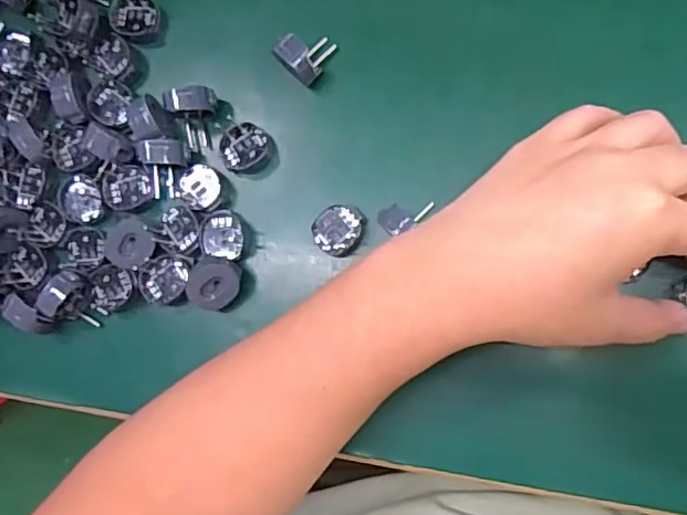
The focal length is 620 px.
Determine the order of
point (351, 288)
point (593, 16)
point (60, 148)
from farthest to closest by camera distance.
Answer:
point (60, 148)
point (593, 16)
point (351, 288)

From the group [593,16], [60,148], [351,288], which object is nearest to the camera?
[351,288]

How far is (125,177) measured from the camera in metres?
0.36

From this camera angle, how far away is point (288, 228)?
0.35 metres

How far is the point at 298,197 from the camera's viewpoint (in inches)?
13.85

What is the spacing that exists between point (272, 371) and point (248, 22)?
0.21 meters

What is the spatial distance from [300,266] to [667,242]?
0.611 feet

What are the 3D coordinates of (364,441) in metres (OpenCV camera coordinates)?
(0.011, 0.097, 0.327)

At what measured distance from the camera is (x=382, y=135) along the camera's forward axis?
34.4cm

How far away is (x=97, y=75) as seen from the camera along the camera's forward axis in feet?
1.23

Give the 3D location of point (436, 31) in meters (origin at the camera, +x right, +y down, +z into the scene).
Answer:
(0.051, -0.125, 0.343)

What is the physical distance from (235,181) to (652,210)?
0.22 metres

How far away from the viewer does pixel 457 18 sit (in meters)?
0.34

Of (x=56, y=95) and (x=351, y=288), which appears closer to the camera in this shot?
(x=351, y=288)

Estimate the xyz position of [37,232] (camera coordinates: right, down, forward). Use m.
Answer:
(-0.178, -0.014, 0.370)

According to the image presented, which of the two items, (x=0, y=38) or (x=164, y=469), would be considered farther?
(x=0, y=38)

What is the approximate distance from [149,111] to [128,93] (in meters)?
0.03

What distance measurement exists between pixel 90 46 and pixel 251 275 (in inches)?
6.47

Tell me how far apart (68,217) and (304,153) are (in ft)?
0.47

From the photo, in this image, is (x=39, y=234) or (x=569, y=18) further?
(x=39, y=234)

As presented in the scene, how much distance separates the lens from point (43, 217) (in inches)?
14.66

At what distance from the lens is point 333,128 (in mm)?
350

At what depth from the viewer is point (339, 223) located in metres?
0.34
